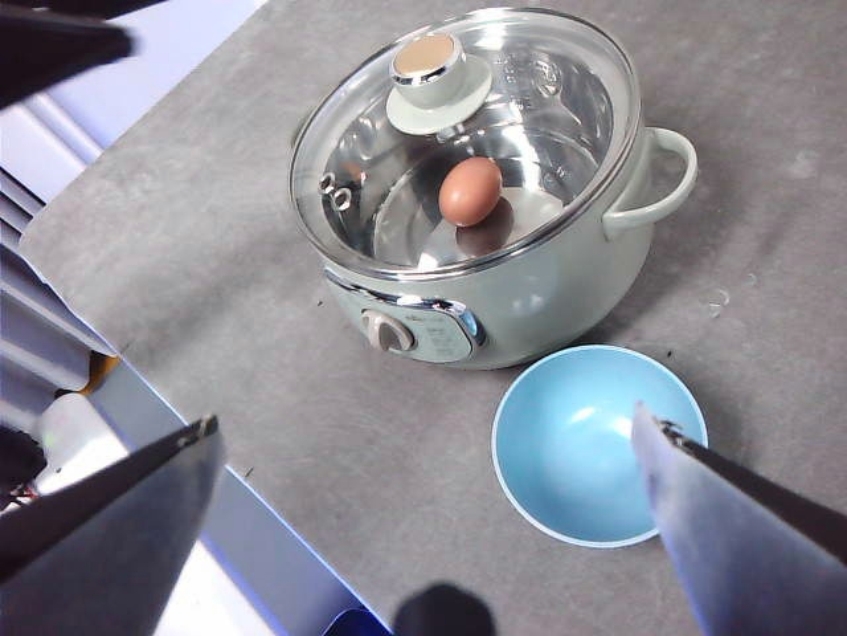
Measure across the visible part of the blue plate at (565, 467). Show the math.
True span ≈ 11.8 cm
Edges: (543, 530), (641, 355)
Span in pixels = sqrt((641 - 543)^2 + (530 - 355)^2) = 201 px
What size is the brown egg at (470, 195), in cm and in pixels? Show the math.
True span ≈ 4.9 cm
Edges: (470, 158), (470, 224)
Span in pixels = 224 - 158 = 66 px
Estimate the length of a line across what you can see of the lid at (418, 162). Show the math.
True span ≈ 22.5 cm
Edges: (300, 212), (633, 72)
Span in pixels = sqrt((633 - 300)^2 + (212 - 72)^2) = 361 px
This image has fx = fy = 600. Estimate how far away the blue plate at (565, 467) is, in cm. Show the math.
Distance from the camera = focal length * true span / span in pixels = 600 * 11.8 / 201 = 35.2 cm
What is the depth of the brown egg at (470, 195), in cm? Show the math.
Distance from the camera = focal length * true span / span in pixels = 600 * 4.9 / 66 = 44.5 cm
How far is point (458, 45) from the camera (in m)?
0.34
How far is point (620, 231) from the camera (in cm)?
34.3
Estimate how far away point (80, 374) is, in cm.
160.1
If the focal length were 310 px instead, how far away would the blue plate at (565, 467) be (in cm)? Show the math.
Distance from the camera = focal length * true span / span in pixels = 310 * 11.8 / 201 = 18.2 cm
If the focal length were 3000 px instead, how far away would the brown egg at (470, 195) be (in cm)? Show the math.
Distance from the camera = focal length * true span / span in pixels = 3000 * 4.9 / 66 = 222.7 cm
